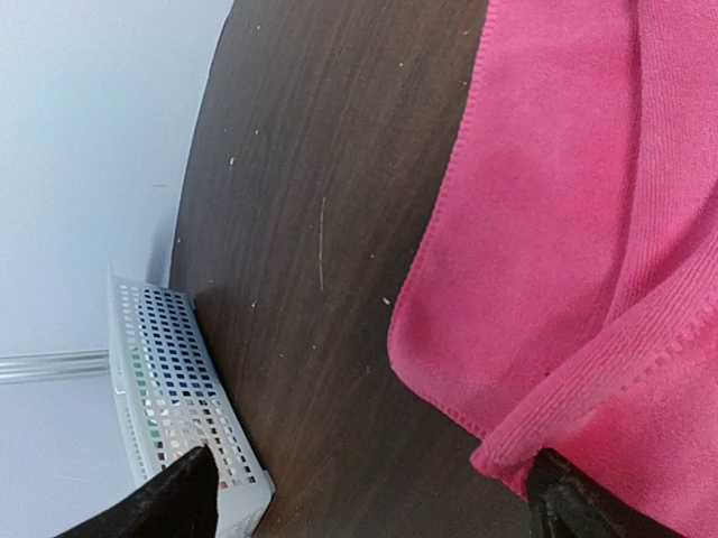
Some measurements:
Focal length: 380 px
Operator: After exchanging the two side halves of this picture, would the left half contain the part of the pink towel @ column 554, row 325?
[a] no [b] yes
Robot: b
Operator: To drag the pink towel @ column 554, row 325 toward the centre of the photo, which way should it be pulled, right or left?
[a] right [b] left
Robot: b
